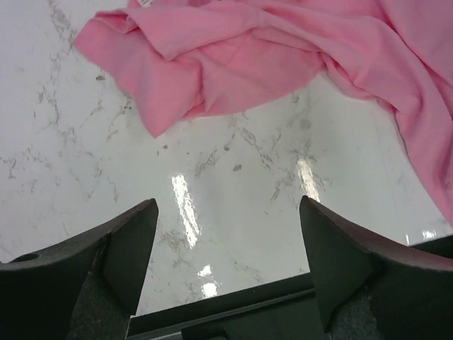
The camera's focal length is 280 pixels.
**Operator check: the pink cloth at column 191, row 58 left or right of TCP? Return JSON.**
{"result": "left"}

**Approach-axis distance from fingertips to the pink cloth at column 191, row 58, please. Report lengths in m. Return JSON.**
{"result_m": 0.203}

